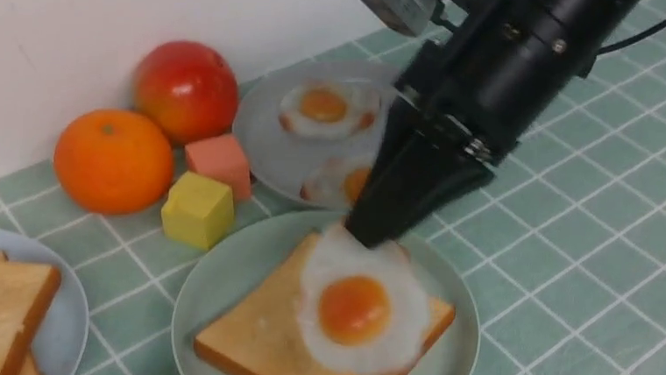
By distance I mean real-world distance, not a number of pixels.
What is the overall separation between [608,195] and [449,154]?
28.0cm

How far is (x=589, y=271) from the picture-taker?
0.541 metres

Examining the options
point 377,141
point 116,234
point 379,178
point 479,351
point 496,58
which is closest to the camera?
point 496,58

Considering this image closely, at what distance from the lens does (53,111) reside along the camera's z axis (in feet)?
1.936

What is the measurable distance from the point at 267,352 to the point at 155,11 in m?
0.280

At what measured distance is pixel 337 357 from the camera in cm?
41.6

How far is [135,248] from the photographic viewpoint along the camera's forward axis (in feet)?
1.784

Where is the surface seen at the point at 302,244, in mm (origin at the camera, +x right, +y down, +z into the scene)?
(-20, 38, 524)

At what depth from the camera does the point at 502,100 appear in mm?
357

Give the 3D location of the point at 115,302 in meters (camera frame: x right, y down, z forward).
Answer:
(-0.139, 0.074, 0.508)

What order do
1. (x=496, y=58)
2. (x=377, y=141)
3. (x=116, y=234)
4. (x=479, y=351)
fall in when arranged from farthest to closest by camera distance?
(x=377, y=141)
(x=116, y=234)
(x=479, y=351)
(x=496, y=58)

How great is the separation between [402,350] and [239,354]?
0.334 feet

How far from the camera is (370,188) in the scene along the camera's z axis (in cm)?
40.7

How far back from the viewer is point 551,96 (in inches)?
14.48

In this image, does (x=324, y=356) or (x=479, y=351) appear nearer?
(x=324, y=356)

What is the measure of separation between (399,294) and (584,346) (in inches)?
5.69

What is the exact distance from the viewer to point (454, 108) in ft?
1.150

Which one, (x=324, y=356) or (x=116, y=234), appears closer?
(x=324, y=356)

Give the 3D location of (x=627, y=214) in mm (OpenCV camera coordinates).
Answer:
(220, 20, 584)

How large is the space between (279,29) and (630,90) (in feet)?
1.026

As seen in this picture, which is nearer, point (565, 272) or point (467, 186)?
point (467, 186)

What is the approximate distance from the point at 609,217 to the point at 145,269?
1.101ft

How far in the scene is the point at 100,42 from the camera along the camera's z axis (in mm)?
584
